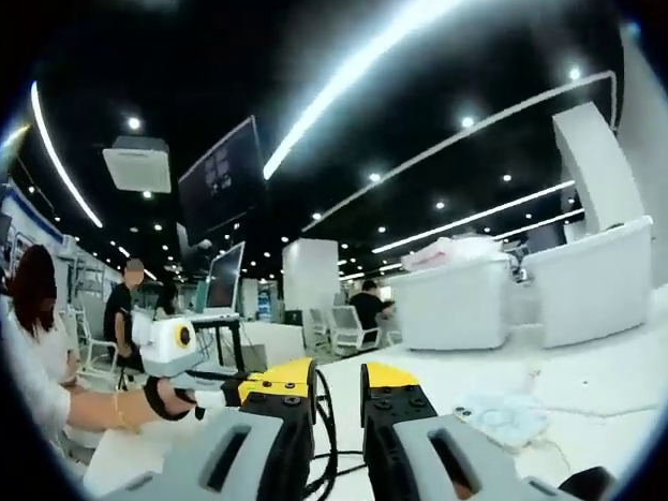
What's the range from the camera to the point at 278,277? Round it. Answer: ~5.9 m
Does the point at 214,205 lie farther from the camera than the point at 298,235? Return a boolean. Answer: false
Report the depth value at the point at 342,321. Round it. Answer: ~3.0 m
